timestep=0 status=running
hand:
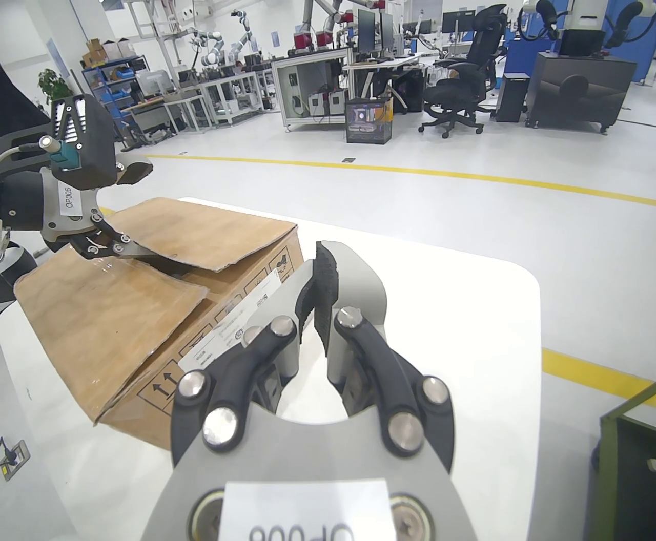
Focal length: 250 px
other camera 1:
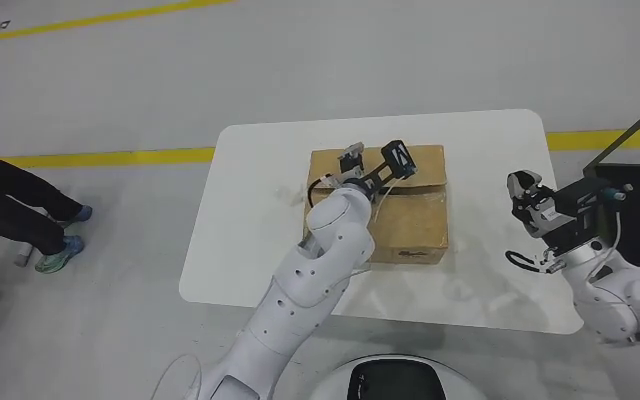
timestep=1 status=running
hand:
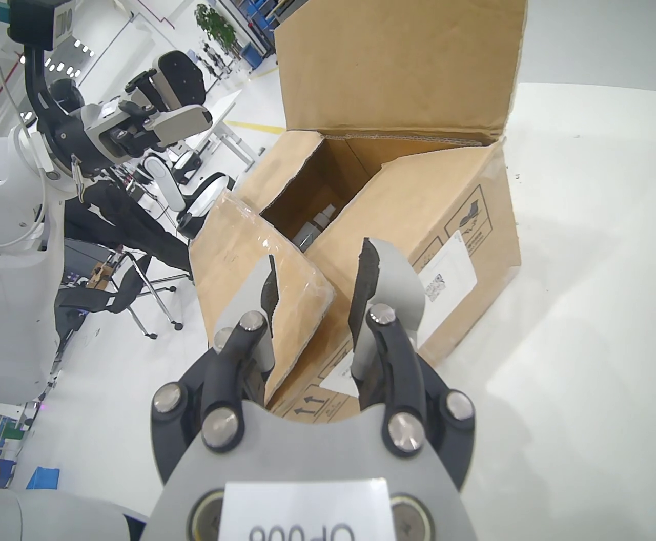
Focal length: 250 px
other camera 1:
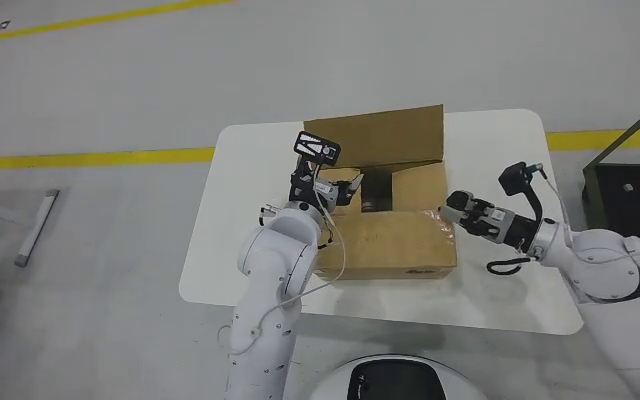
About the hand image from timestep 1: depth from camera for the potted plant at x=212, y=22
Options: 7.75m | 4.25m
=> 4.25m
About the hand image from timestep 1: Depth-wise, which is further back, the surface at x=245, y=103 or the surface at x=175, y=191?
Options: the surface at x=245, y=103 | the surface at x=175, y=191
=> the surface at x=245, y=103
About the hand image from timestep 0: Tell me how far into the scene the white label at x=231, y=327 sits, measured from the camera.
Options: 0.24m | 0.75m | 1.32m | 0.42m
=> 0.24m
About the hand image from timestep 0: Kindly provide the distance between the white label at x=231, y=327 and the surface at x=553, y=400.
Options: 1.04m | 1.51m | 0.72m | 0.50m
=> 1.04m
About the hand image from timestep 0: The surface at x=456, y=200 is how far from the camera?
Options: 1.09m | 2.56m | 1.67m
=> 1.67m
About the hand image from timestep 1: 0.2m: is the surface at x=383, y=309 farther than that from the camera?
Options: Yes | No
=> No
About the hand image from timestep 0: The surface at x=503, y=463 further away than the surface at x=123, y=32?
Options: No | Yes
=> No
